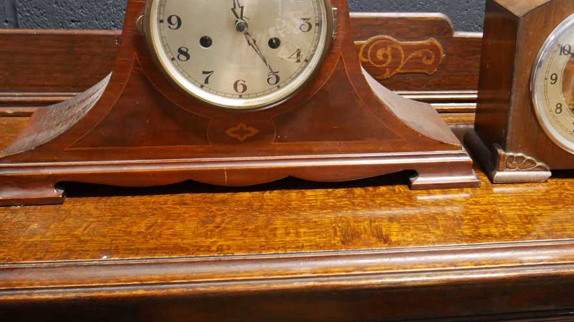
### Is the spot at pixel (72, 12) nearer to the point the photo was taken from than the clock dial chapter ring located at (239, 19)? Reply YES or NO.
NO

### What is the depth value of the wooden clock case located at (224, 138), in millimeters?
The wooden clock case located at (224, 138) sits about 760 millimeters away.

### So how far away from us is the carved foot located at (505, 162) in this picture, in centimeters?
Around 79.5 centimeters.

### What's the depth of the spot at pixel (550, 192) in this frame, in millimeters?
Close to 785 millimeters.

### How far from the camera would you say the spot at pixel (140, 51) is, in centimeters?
Depth: 73.2 centimeters.

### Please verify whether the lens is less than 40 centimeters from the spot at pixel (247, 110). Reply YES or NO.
NO

